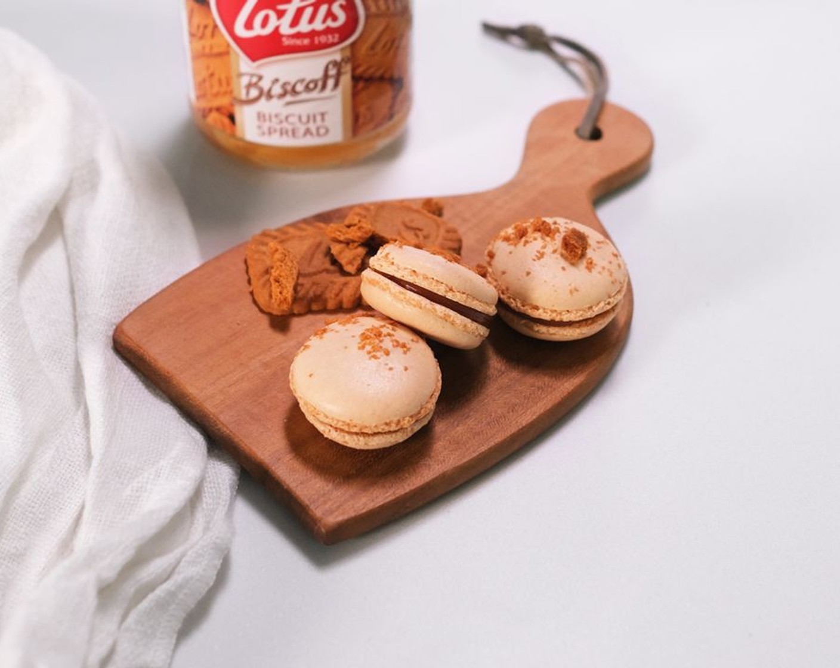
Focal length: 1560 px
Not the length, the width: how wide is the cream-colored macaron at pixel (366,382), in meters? ~0.044 m
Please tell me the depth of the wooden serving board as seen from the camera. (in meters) ~0.487 m
